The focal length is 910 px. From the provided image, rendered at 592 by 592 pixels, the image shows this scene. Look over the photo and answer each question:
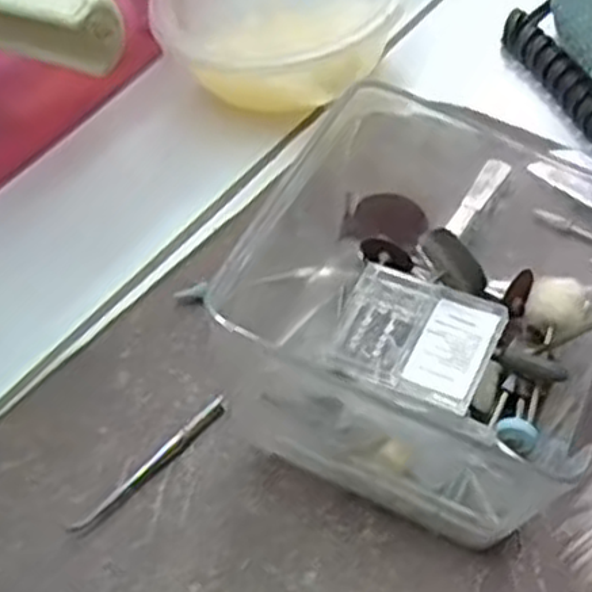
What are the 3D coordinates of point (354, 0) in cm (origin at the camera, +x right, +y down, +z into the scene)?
(2.3, -11.7, 36.3)

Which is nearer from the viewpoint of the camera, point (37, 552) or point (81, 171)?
point (37, 552)

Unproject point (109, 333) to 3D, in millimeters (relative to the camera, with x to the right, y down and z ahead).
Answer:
(-63, 13, 314)

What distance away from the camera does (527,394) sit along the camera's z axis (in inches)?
10.41

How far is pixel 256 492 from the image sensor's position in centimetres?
26.7

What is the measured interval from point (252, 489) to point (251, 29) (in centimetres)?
19.0

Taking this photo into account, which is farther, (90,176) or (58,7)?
(90,176)

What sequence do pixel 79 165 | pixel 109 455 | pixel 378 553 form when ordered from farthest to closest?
1. pixel 79 165
2. pixel 109 455
3. pixel 378 553

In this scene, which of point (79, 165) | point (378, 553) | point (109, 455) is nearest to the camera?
point (378, 553)

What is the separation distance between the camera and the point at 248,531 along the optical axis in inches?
10.22

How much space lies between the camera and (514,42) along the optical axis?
389 mm

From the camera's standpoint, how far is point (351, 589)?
243 millimetres

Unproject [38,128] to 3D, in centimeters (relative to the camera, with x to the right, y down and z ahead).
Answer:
(-10.2, -6.7, 37.7)

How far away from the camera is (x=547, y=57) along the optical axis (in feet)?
1.225

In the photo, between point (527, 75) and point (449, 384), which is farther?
point (527, 75)

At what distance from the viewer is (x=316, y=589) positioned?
246 mm

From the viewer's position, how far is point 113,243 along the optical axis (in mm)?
366

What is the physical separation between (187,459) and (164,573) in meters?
0.036

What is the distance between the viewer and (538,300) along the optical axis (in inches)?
10.52

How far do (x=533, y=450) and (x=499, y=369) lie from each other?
25 mm

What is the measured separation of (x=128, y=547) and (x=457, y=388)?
0.103m

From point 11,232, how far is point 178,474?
0.134m

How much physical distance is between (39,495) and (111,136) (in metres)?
0.152
